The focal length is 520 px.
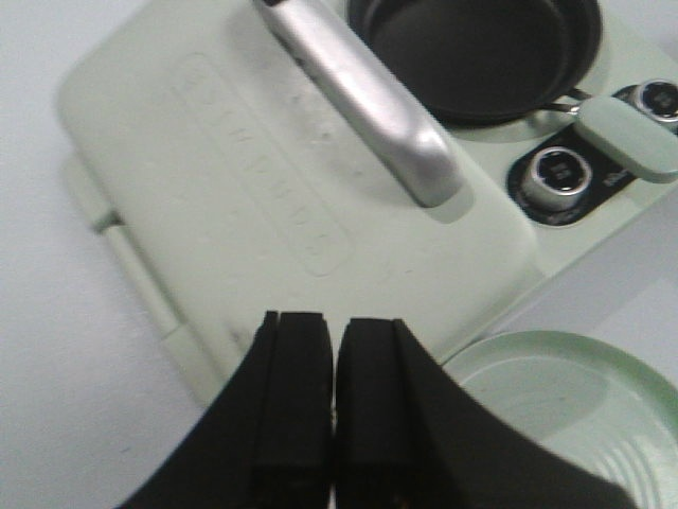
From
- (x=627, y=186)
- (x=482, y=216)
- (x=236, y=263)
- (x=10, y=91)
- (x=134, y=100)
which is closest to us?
(x=482, y=216)

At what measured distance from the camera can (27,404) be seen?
0.341 meters

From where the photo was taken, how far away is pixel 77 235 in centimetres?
38.7

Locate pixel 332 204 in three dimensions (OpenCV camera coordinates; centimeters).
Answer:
(-0.4, -1.3, 25.0)

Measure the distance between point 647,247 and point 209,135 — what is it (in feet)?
0.985

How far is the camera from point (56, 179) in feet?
1.337

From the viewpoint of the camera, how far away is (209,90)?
0.282 metres

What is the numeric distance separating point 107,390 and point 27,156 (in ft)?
0.672

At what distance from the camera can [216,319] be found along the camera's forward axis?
0.254 m

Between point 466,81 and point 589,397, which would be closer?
point 589,397

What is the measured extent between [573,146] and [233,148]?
0.205m

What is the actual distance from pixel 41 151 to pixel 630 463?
46.7cm

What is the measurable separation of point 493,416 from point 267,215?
0.193m

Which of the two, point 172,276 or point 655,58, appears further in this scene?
point 655,58

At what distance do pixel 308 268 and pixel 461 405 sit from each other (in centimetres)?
17.1

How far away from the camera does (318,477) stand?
0.238ft

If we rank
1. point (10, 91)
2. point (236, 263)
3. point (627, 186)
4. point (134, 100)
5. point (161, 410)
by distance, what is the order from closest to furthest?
point (236, 263) → point (134, 100) → point (627, 186) → point (161, 410) → point (10, 91)

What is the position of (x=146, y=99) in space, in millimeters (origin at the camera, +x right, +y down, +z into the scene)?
(-107, -73, 291)

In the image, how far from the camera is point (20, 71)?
452mm

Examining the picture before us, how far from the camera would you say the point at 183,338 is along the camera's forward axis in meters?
0.268

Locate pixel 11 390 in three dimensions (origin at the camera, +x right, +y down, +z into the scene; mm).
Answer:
(-217, 105, 345)

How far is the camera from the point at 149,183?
27.9 centimetres
